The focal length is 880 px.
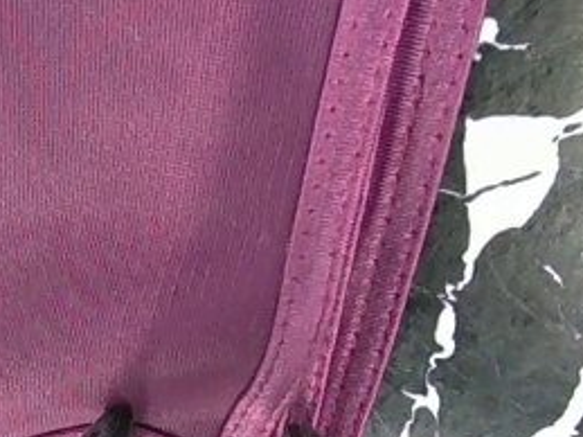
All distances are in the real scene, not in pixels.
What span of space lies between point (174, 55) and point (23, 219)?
0.117 feet

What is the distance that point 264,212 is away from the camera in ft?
0.433

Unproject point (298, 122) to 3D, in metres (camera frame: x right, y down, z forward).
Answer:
(0.001, -0.013, 0.126)

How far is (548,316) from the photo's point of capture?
5.37 inches

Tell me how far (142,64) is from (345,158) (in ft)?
0.102

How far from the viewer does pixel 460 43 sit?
0.385 ft

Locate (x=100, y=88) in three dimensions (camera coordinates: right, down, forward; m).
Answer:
(-0.027, -0.018, 0.125)

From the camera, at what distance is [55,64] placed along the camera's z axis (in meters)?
0.123

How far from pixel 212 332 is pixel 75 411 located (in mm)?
32

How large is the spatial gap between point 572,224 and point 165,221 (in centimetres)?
5.9

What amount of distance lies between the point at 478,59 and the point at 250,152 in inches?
1.29

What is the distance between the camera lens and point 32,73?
124 mm

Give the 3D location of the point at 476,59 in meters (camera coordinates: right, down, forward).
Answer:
(0.023, -0.020, 0.119)

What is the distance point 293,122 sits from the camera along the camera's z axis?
126mm

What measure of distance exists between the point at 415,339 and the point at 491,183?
0.028 metres

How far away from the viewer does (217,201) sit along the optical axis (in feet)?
0.432

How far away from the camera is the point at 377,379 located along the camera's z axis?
141 mm

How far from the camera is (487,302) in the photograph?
0.136 metres
